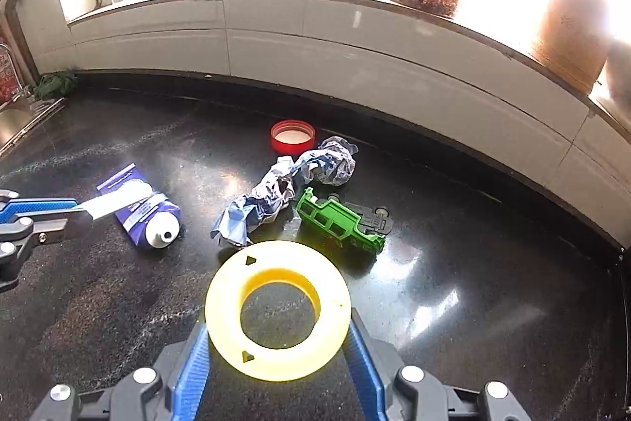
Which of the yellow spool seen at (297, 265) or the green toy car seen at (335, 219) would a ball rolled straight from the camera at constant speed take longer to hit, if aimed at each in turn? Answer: the green toy car
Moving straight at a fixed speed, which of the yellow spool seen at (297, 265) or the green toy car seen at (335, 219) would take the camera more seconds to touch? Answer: the green toy car
